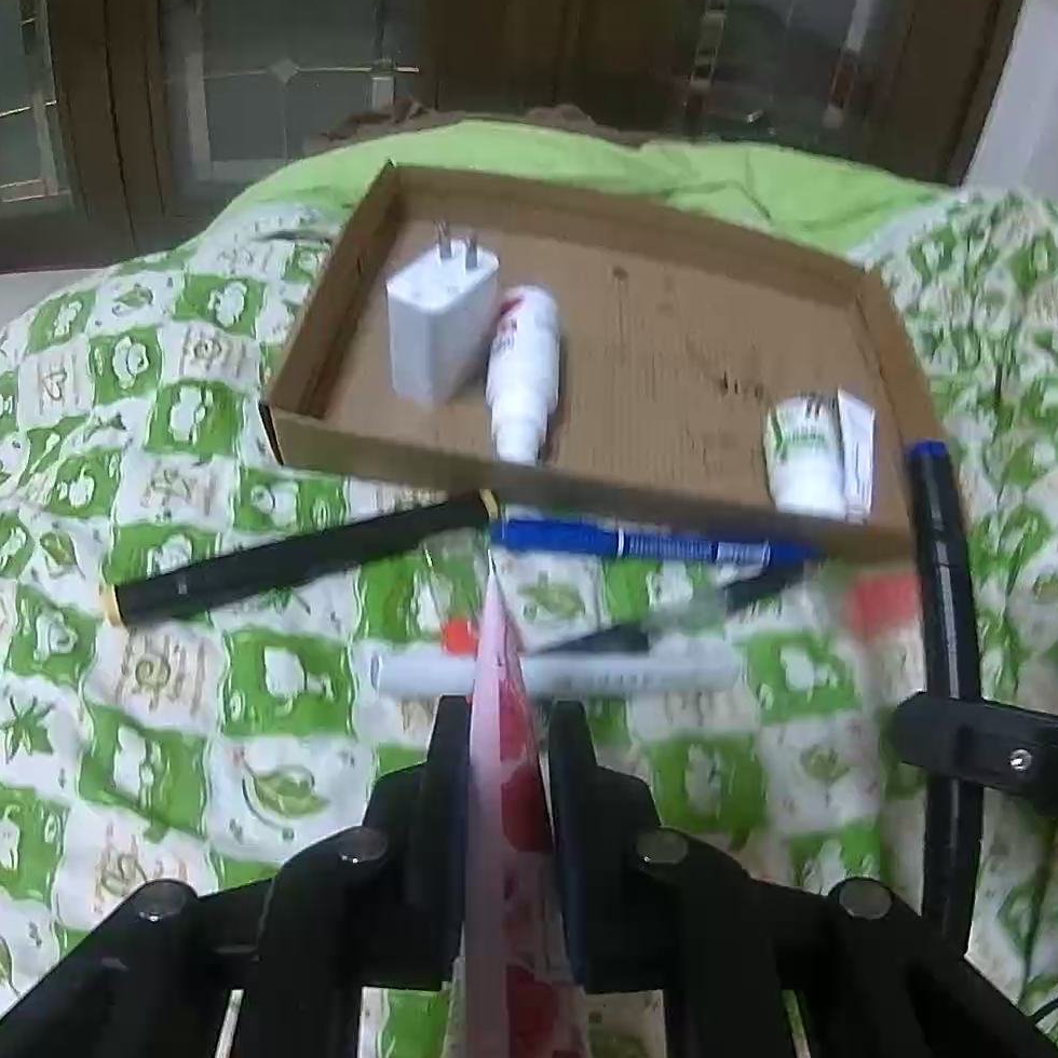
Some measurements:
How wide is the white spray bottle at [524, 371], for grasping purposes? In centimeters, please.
Somewhere near 3 centimeters.
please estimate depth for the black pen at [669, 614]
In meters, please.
0.24 meters or so.
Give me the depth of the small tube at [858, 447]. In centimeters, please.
29 centimeters, roughly.
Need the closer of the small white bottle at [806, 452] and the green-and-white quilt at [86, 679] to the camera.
The green-and-white quilt is closest.
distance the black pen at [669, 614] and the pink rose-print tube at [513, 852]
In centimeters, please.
Straight line: 16 centimeters.
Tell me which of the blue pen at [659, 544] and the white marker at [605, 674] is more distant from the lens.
The more distant is the blue pen.
